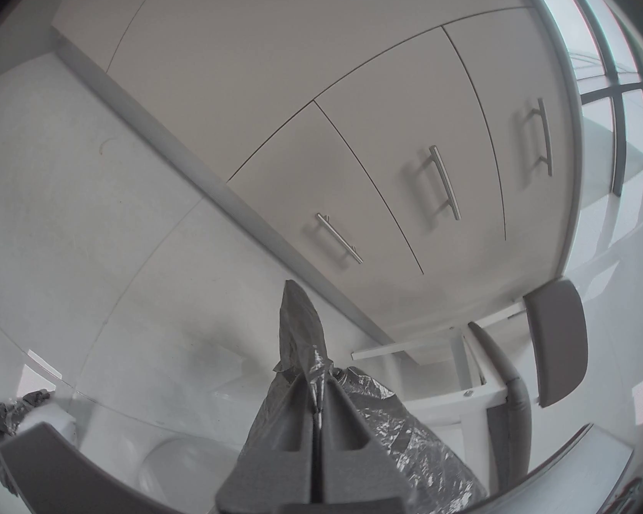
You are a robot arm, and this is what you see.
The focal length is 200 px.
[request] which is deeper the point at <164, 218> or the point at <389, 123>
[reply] The farther one is the point at <164, 218>.
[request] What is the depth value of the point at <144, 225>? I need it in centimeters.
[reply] I'd say 28.8 cm.
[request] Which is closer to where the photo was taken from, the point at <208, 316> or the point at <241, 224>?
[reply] Pretty sure it's the point at <208, 316>.
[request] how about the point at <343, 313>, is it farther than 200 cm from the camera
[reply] Nope.
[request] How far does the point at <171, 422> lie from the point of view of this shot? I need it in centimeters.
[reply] Estimated at 19.2 cm.
